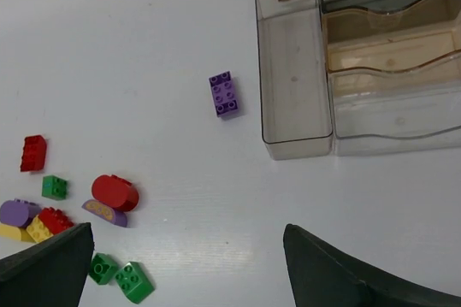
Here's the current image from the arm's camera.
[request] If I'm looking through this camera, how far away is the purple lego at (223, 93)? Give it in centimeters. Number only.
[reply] 46.5
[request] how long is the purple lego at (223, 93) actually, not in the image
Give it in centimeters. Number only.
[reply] 6.2
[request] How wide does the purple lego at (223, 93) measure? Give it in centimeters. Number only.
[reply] 3.1
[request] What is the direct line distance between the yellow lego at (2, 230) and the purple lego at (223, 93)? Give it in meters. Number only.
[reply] 0.396
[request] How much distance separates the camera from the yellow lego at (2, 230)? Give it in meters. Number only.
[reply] 0.518
